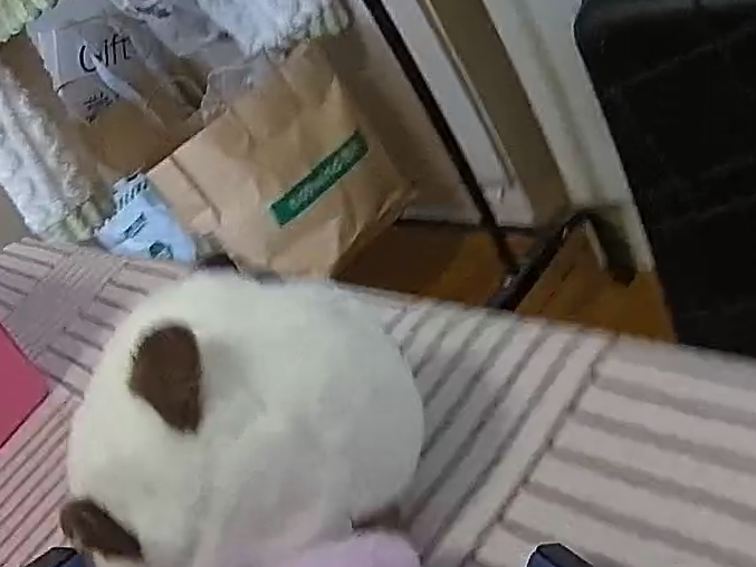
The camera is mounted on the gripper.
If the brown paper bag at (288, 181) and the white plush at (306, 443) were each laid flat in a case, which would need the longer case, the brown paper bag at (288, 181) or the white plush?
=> the brown paper bag
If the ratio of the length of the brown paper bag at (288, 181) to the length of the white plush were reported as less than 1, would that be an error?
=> yes
